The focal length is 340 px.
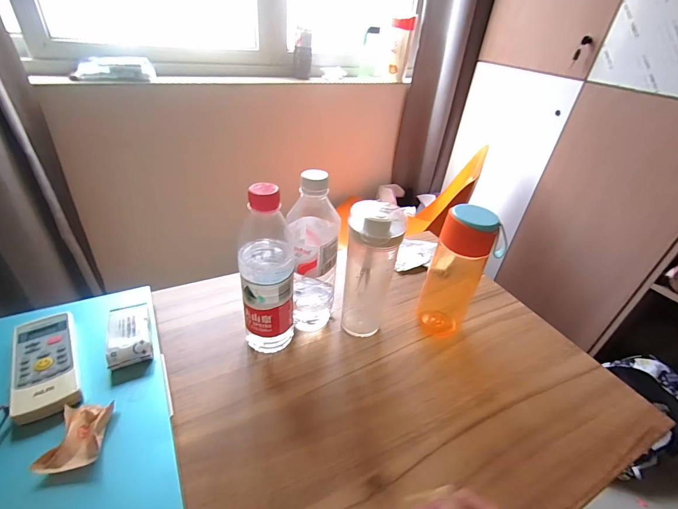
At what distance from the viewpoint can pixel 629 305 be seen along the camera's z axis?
42.20 inches

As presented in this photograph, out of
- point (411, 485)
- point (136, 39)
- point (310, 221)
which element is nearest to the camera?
point (411, 485)

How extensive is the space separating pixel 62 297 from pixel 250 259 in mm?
973

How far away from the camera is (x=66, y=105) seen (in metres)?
0.928

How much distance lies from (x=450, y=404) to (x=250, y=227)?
1.050 feet

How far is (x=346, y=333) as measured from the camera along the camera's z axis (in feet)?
1.616

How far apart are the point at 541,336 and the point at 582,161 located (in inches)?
35.11

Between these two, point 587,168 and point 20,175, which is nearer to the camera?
point 20,175

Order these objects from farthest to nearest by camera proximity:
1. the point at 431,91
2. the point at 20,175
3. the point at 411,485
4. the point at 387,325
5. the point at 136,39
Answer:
the point at 431,91 > the point at 136,39 > the point at 20,175 > the point at 387,325 > the point at 411,485

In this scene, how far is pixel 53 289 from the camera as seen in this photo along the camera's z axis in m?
0.990

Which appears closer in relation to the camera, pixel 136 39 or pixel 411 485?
pixel 411 485

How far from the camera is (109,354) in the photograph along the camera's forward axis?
0.374 m

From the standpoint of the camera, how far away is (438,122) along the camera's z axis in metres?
1.514

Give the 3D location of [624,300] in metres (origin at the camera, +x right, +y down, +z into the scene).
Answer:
(0.923, 0.149, 1.084)

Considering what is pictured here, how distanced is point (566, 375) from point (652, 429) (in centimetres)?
9.8

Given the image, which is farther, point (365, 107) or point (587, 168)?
point (365, 107)

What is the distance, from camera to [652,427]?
403mm

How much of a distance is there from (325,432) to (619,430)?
0.354 metres

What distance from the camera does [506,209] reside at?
1397 millimetres

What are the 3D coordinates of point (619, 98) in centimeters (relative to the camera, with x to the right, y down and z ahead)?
(83.6, -46.6, 100.0)

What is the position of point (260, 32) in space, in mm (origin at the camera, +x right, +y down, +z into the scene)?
(-282, -792, 1210)

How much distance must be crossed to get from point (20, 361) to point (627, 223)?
1432 millimetres

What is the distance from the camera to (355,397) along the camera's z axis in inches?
15.99
